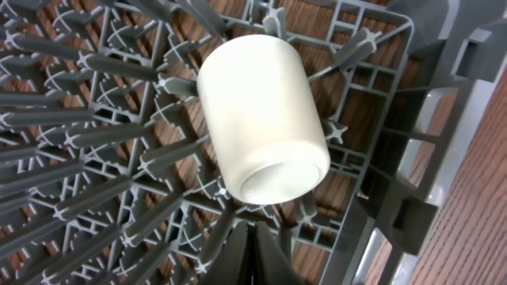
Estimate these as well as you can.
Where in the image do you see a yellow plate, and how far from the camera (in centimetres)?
Yellow plate not found
Please work out how wide the white cup is.
6cm
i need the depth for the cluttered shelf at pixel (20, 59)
Not found
Point to the grey dish rack, then give the depth in centimetres.
(79, 158), 25cm
